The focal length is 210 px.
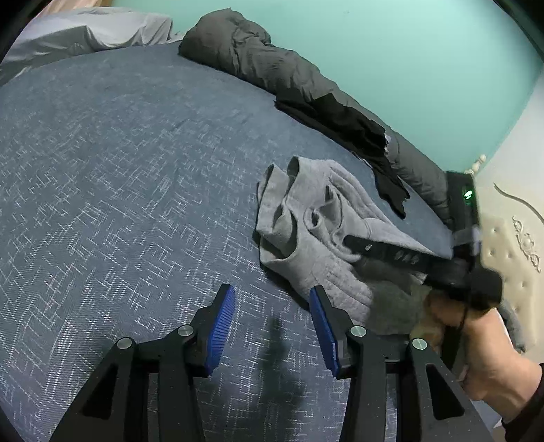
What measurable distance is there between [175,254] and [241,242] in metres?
0.059

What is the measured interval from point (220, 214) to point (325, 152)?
373 mm

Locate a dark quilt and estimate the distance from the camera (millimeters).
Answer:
(257, 61), 564 millimeters

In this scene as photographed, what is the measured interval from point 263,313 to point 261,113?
1.452ft

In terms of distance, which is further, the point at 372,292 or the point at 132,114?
the point at 132,114

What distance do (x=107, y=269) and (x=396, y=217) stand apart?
579 mm

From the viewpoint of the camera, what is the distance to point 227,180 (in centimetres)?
22.6

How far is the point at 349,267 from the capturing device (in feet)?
0.604

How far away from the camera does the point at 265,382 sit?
113mm

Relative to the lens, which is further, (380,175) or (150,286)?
(380,175)

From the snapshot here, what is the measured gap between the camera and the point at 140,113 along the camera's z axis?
0.226 metres

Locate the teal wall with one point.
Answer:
[392, 47]

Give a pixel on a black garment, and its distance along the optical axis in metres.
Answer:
(357, 131), 0.588 metres

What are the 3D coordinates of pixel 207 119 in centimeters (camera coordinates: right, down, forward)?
(-10.3, -16.4, 30.5)

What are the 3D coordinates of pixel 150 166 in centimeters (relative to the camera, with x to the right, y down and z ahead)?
(-11.7, -5.4, 17.9)

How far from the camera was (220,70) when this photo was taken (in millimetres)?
585

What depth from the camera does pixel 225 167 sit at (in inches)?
9.44

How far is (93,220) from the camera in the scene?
0.376 feet

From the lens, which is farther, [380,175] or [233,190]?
[380,175]

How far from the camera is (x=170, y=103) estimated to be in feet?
0.935
